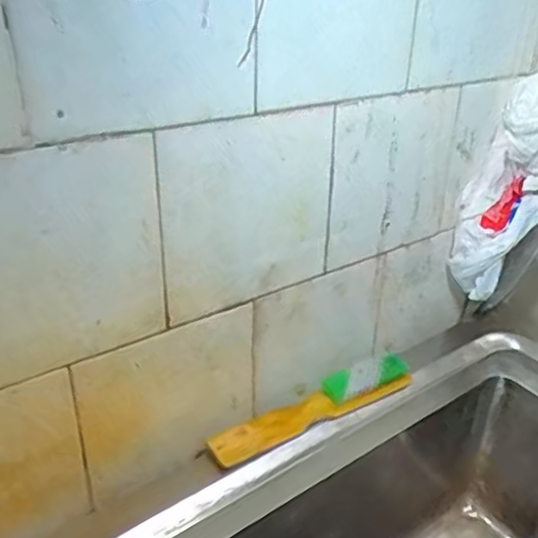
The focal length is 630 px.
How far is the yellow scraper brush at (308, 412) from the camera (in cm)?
56.1
